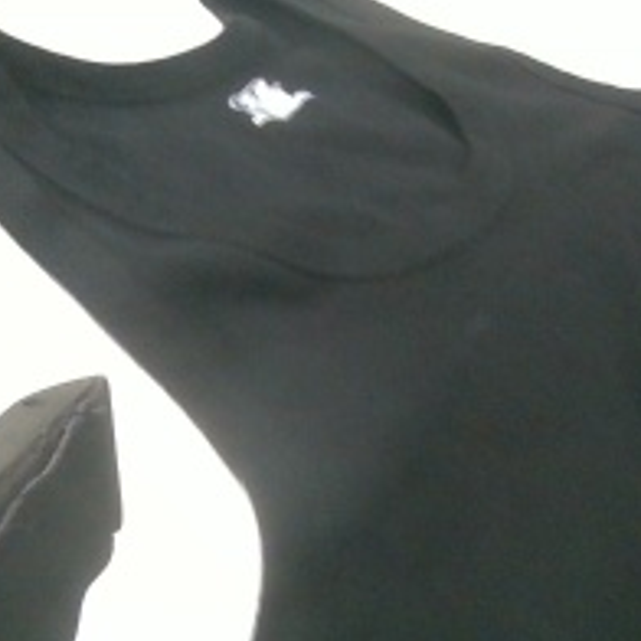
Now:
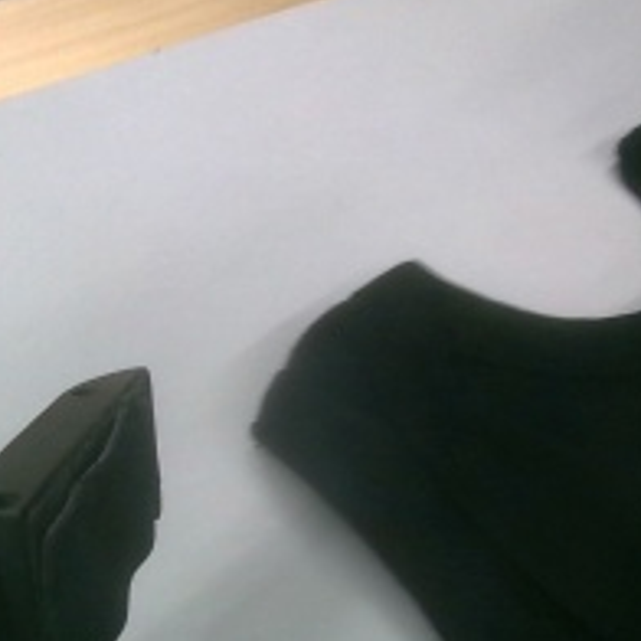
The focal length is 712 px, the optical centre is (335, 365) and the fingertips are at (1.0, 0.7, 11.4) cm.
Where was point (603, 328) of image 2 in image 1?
[143, 66]
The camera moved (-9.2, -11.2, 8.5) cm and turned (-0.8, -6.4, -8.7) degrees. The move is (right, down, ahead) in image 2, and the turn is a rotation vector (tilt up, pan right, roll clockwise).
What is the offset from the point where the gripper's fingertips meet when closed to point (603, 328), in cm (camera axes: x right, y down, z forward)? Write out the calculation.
In image 1: (143, 66)
Lens distortion: small
Without the rotation = (143, 66) rotated by (0.8, 6.4, 8.7) degrees = (272, 41)
Shift in x = 272 - 603 = -331 px
Pixels from centre = 272 - 335 = -63 px
Depth = (focal length * move right - pixels from centre * move ahead) / shift = (712 * (-9.2) - (-63) * 8.5) / (-331) = (-6550.4 - (-535.5)) / (-331) = -6014.9 / (-331) = 18.2 cm
Right of the camera = (x - centre x) * depth / focal length = (603 - 335) * 18.2 / 712 = 6.9 cm
Down from the camera = (y - centre y) * depth / focal length = (328 - 365) * 18.2 / 712 = -0.9 cm
From the fingertips = (right, down, depth) - fingertips = (6.9, -0.9, 18.2) - (1.0, 0.7, 11.4) = (5.9, -1.6, 6.8) cm
Between the fingers? no
